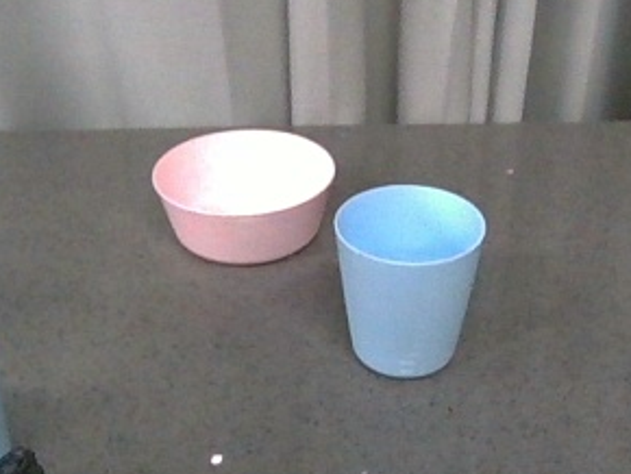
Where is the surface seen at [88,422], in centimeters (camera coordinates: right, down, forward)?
(-11.6, 9.5, 44.1)

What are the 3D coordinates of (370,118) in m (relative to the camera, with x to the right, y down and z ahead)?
(0.049, -0.103, 0.762)

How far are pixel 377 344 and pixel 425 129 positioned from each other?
331 millimetres

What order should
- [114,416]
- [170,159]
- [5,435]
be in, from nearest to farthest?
[5,435], [114,416], [170,159]

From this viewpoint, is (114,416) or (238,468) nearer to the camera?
(238,468)

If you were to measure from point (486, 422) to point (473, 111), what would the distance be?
370mm

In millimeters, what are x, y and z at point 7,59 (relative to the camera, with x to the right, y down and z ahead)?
(-259, -149, 736)

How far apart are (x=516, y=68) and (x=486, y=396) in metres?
0.35

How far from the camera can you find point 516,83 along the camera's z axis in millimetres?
719

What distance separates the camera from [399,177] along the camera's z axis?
0.67 meters

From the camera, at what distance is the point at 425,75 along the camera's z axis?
71.5 centimetres

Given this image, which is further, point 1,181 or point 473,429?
point 1,181

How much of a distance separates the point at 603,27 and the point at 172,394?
0.47 m

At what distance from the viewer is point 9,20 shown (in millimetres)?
719

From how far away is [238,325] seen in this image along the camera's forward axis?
51.0cm

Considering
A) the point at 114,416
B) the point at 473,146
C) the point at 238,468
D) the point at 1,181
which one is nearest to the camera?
the point at 238,468

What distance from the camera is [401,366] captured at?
0.46m

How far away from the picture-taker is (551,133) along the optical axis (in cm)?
73.5

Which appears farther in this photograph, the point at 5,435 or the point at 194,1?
the point at 194,1

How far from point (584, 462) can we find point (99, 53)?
519 millimetres

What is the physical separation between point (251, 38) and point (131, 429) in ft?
1.25

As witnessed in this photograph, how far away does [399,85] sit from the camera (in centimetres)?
73.8

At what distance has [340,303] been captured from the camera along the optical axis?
527mm
